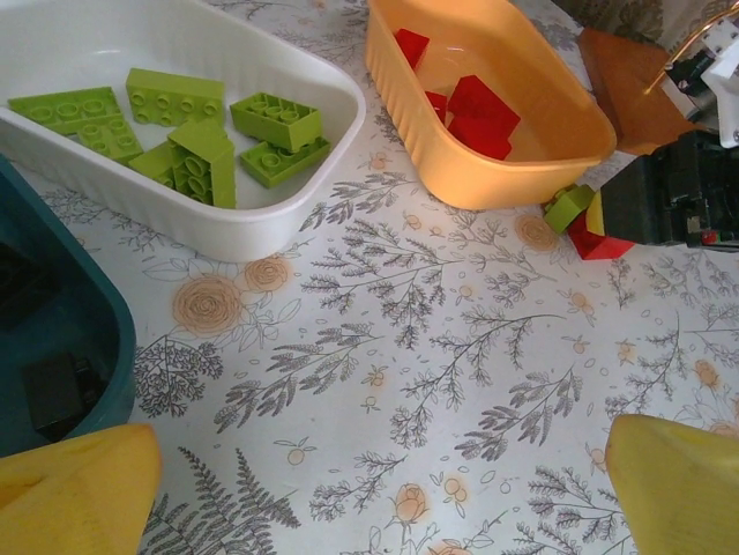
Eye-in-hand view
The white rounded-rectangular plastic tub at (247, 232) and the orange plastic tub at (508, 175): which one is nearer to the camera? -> Should be the white rounded-rectangular plastic tub.
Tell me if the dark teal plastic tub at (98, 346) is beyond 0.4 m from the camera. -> no
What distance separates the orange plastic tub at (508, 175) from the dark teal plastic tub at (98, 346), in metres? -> Somewhere around 0.272 m.
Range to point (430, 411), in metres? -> 0.268 m, roughly.
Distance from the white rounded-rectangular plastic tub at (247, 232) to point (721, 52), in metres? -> It comes to 0.295 m.
